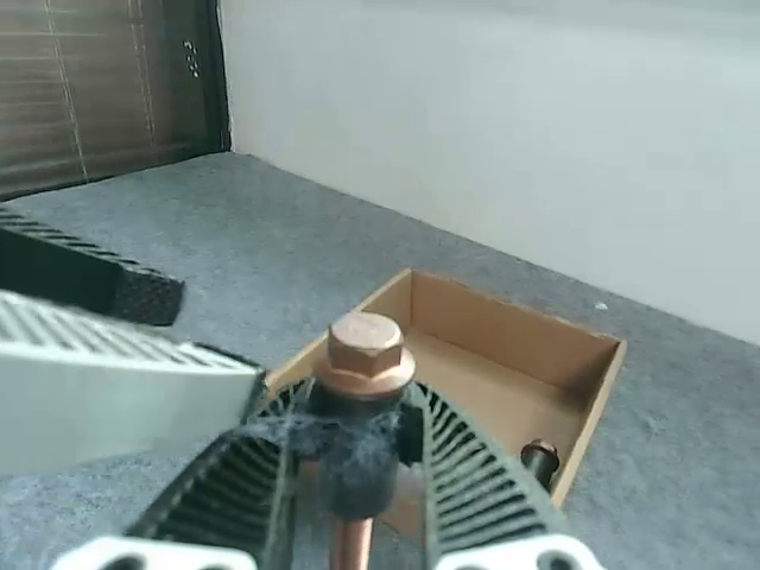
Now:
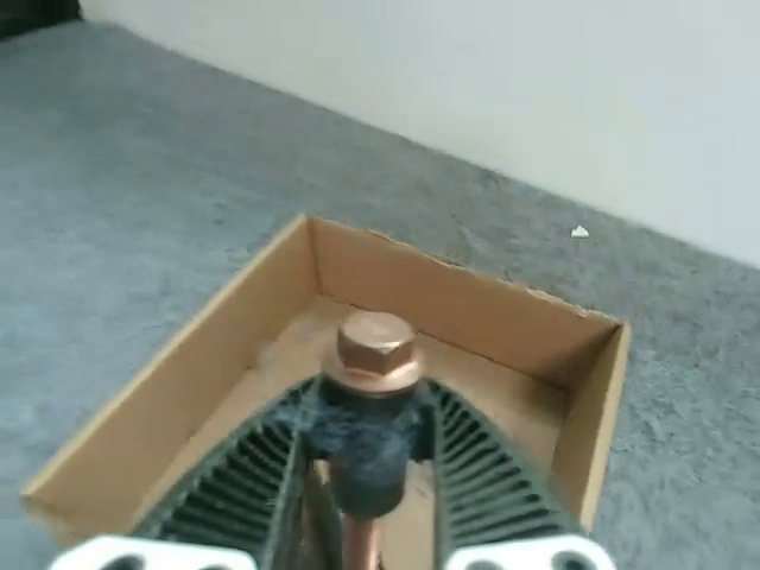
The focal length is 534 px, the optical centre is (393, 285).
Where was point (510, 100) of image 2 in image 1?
[549, 213]
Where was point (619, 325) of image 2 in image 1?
[618, 343]
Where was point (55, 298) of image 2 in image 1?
[234, 319]
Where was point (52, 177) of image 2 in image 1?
[224, 250]
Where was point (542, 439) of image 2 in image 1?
[567, 424]
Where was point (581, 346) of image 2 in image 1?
[594, 360]
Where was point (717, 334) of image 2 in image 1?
[703, 377]
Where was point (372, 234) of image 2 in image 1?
[454, 283]
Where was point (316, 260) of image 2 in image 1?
[412, 303]
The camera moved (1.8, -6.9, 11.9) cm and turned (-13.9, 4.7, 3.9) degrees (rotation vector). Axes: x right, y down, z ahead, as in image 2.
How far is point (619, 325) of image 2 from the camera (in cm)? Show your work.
Match in image 1: (618, 343)
Lens distortion: small
Without the rotation = (618, 343) rotated by (13.9, -4.7, -3.9) degrees = (568, 199)
Shift in y = 199 - 325 = -126 px
Pixels from centre = 199 - 285 = -86 px
Depth = (focal length × move down - pixels from centre × move ahead) / shift = (534 × (-6.9) - (-86) × 11.9) / (-126) = (-3684.6 - (-1023.4)) / (-126) = -2661.2 / (-126) = 21.1 cm
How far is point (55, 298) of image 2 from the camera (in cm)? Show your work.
Match in image 1: (234, 319)
Lens distortion: small
Without the rotation = (234, 319) rotated by (13.9, -4.7, -3.9) degrees = (181, 200)
Shift in x = 181 - 55 = 126 px
Pixels from centre = 181 - 393 = -212 px
Depth = (focal length × move right - pixels from centre × move ahead) / shift = (534 × 1.8 - (-212) × 11.9) / 126 = (961.2 - (-2522.8)) / 126 = 3484 / 126 = 27.7 cm
